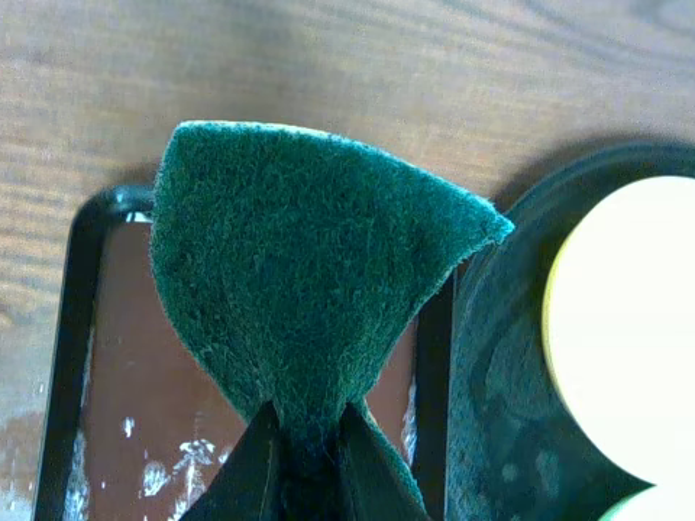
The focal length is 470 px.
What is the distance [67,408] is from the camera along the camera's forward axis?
20.6cm

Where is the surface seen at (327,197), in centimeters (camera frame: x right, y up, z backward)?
(-0.4, 1.2, -9.1)

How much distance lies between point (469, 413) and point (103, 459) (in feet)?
0.655

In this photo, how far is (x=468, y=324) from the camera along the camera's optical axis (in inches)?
11.25

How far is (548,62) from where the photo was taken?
0.335 metres

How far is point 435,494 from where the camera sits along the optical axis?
243mm

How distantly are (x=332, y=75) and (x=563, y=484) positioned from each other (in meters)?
0.284

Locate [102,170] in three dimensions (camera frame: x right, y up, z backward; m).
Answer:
(-0.133, 0.049, -0.244)

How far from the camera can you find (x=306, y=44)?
0.938 ft

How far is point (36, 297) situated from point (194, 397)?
9.6 cm

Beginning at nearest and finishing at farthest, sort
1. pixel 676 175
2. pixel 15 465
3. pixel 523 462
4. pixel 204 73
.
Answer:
1. pixel 15 465
2. pixel 204 73
3. pixel 523 462
4. pixel 676 175

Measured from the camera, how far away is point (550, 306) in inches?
11.58

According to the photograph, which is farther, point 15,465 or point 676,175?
point 676,175

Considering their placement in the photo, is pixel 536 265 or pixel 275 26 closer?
pixel 275 26

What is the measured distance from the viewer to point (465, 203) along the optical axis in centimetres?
9.2

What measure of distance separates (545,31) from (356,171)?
12.40 inches

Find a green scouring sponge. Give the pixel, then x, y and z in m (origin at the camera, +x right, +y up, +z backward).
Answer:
(304, 275), at (-0.008, -0.003, -0.089)

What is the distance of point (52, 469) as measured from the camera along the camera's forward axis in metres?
0.196
